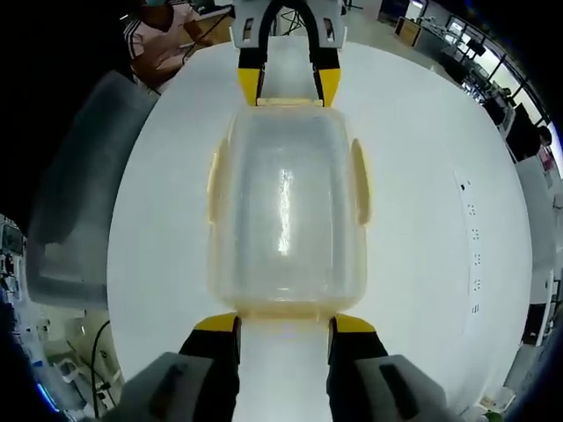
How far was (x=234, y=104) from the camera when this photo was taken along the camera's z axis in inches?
9.52

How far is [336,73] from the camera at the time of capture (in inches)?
4.74

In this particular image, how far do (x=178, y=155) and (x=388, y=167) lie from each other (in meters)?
0.292

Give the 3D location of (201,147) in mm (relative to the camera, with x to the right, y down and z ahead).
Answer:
(-113, -109, 224)

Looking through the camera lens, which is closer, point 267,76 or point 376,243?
point 376,243

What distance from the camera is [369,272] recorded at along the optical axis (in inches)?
7.08

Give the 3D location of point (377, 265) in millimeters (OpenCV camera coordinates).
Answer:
(105, 44, 181)

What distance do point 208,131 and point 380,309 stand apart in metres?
0.323

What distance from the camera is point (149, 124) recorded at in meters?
0.248

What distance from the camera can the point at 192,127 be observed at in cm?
23.5

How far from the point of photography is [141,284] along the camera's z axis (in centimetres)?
18.3

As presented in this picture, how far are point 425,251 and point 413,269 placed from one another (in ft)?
0.102

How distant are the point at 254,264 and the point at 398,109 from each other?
13.62 inches

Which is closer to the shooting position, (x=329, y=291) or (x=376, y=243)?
(x=329, y=291)

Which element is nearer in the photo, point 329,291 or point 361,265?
point 329,291

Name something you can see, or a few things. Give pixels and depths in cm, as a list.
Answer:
- desk (422, 202): 19.6 cm

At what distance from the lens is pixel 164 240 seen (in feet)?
0.642

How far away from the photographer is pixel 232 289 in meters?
0.162
